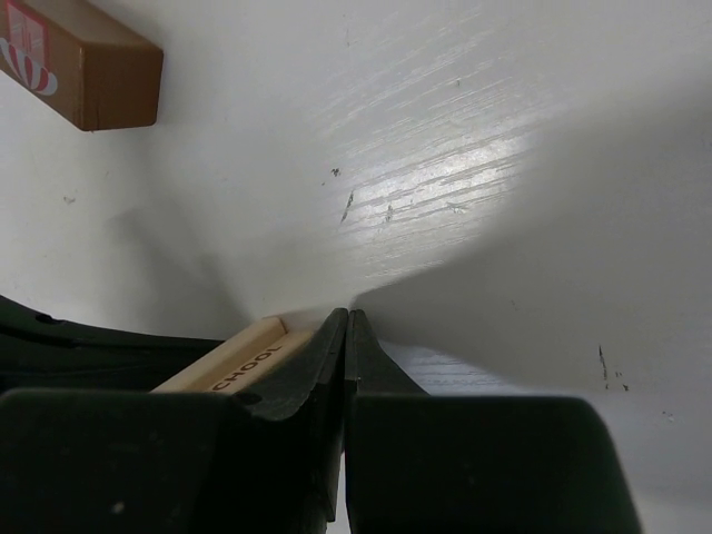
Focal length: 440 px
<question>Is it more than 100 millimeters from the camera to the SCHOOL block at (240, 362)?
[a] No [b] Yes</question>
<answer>b</answer>
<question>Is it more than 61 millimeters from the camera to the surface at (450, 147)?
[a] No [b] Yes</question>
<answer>b</answer>
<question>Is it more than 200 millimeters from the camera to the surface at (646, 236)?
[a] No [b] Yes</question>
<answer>a</answer>
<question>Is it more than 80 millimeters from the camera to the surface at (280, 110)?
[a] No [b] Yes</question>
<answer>b</answer>
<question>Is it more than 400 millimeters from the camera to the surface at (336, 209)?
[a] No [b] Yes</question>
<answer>a</answer>
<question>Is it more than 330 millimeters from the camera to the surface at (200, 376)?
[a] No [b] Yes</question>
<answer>a</answer>
